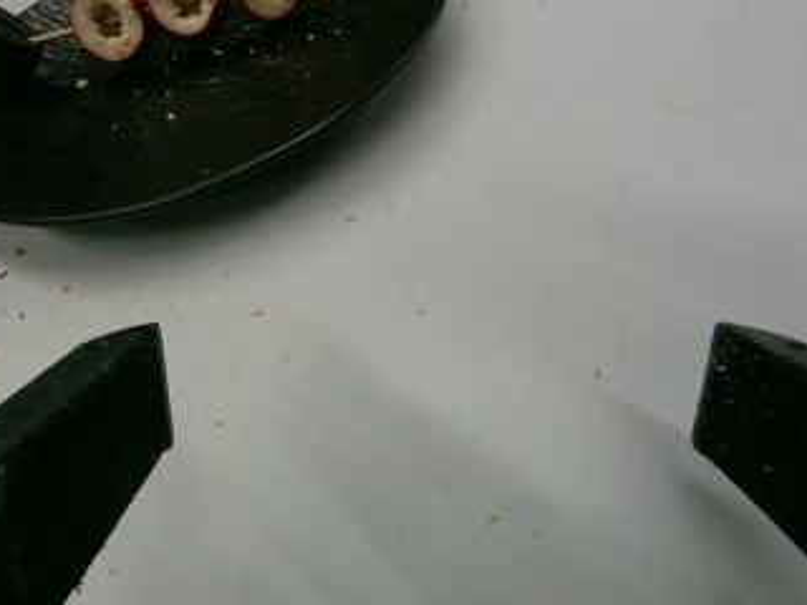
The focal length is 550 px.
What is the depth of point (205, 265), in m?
0.164
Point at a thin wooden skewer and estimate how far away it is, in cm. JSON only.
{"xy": [56, 34], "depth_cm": 23.4}
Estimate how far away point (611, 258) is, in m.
0.136
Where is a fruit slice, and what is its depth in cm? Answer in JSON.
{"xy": [112, 31], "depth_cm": 21.4}
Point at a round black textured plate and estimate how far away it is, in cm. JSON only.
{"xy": [99, 144], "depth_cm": 19.8}
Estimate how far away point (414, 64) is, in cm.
20.5
